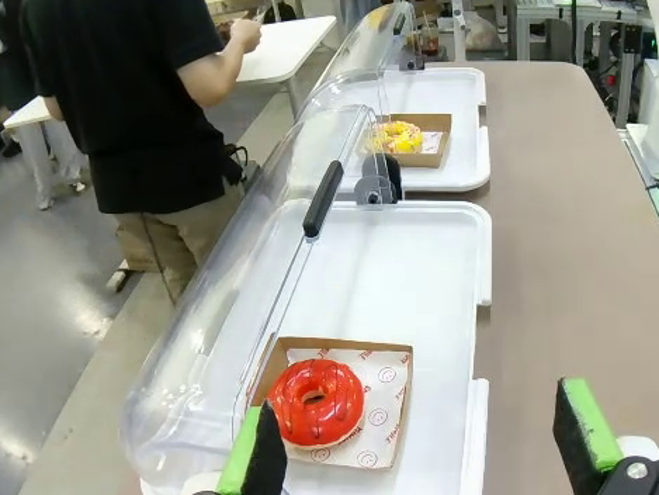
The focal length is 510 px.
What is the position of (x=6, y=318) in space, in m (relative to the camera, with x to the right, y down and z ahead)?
(-1.537, 0.325, 2.066)

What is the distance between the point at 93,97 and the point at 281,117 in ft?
7.26

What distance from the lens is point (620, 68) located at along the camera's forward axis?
2265 millimetres

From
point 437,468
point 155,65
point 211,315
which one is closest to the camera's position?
point 211,315

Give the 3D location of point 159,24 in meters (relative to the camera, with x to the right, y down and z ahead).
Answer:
(-0.283, -0.363, 0.752)

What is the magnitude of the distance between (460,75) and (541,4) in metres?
1.68

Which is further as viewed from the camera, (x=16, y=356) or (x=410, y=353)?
(x=16, y=356)

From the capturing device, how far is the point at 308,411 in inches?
17.28

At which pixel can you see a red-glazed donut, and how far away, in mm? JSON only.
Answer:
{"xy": [316, 402], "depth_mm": 449}

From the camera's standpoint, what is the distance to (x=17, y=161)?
11.385ft

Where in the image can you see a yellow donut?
(395, 137)

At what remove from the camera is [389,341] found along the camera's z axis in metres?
0.52

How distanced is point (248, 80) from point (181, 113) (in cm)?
45.9

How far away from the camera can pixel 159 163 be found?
36.96 inches

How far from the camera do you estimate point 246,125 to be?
2.97m

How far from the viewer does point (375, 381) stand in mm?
482

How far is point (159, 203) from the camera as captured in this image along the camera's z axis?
3.236 ft

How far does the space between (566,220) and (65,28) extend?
849mm

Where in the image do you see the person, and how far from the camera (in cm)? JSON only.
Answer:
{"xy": [132, 49], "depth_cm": 76.8}

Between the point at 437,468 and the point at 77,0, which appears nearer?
the point at 437,468
